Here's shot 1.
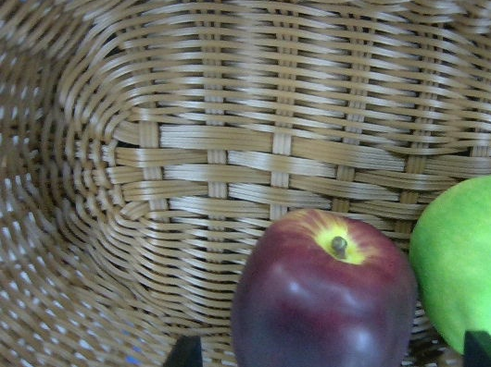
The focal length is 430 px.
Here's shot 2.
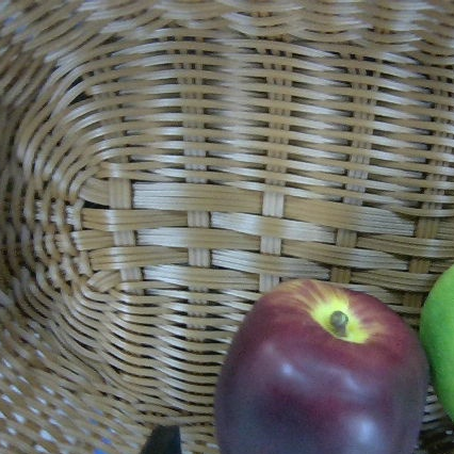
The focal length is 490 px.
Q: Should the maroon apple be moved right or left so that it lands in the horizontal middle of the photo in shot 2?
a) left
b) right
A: a
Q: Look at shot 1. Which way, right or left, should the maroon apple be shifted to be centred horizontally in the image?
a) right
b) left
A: b
